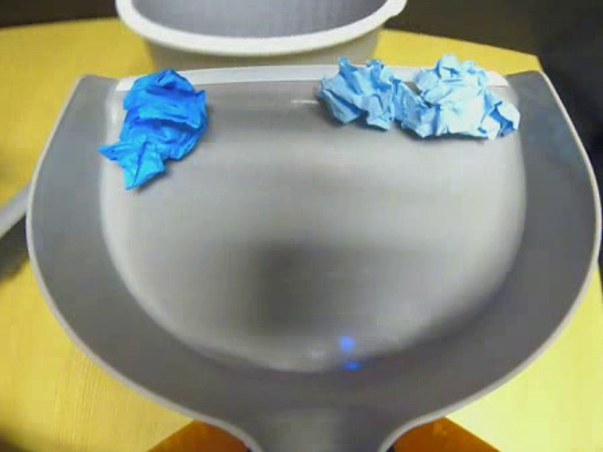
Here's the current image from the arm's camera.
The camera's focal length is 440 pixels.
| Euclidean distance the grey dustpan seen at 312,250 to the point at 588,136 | 71.3 cm |
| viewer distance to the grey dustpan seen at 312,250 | 17.4 cm |
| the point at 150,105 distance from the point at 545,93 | 17.7 cm |
